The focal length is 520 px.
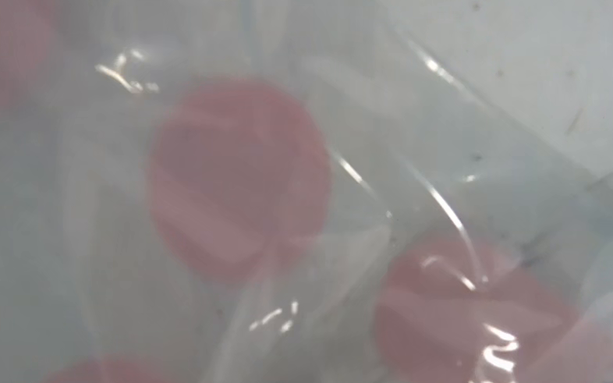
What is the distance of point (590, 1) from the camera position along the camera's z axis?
90 mm

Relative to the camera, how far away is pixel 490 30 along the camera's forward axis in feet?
0.273

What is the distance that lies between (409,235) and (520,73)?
0.095 ft

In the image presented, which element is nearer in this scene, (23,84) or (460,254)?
(23,84)

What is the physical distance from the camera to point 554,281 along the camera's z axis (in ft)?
0.318

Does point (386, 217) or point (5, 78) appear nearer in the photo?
point (5, 78)

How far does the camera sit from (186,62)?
6.8cm

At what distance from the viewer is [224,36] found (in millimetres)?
69

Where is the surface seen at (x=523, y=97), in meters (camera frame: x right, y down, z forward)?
(0.034, -0.013, 0.088)

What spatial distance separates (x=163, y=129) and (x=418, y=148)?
1.47 inches

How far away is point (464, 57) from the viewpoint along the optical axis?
0.083 m

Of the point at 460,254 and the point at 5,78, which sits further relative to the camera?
the point at 460,254

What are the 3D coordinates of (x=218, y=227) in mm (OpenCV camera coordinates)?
(-12, 5, 72)

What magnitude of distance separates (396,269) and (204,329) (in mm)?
32

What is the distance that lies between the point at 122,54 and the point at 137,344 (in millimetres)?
35

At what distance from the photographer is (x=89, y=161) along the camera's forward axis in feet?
0.213

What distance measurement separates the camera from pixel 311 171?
0.076 m

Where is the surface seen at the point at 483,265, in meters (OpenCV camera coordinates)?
(0.030, 0.013, 0.090)

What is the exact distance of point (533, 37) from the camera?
8.7 cm
